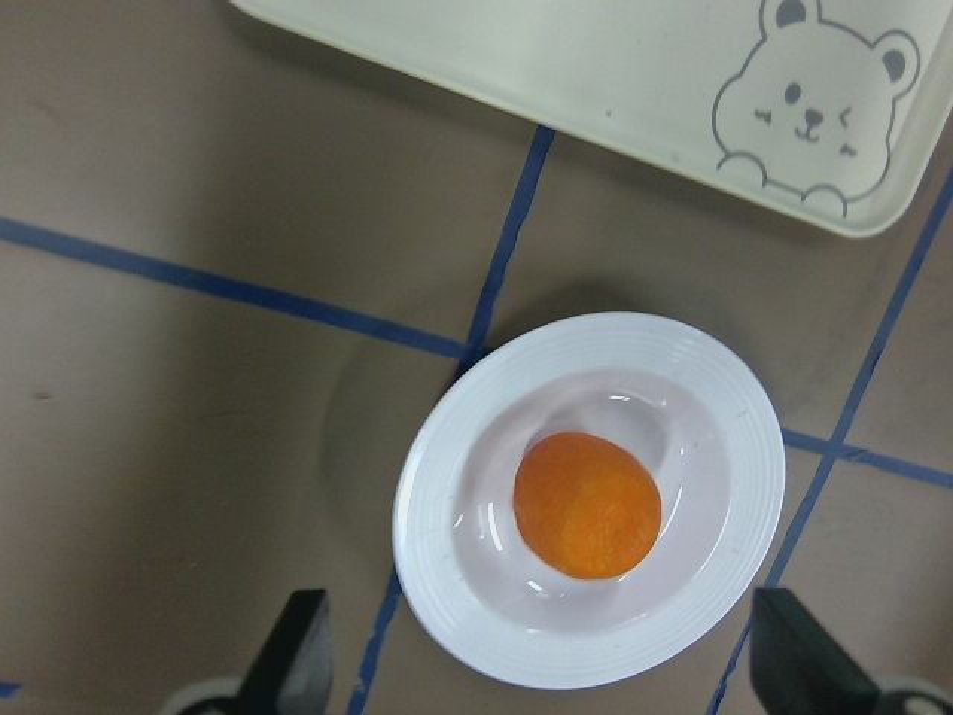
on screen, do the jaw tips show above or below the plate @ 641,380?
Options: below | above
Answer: below
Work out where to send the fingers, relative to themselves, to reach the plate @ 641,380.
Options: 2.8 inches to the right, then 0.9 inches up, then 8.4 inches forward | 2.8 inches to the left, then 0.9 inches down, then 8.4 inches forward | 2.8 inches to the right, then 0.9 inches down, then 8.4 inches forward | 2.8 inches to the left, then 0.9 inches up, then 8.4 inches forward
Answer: 2.8 inches to the right, then 0.9 inches up, then 8.4 inches forward
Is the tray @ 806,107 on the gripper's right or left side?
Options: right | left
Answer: right
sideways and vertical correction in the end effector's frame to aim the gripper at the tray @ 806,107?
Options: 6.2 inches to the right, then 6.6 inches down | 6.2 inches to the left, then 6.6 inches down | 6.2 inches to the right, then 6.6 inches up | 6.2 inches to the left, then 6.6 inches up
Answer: 6.2 inches to the right, then 6.6 inches up
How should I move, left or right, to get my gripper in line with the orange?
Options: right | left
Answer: right
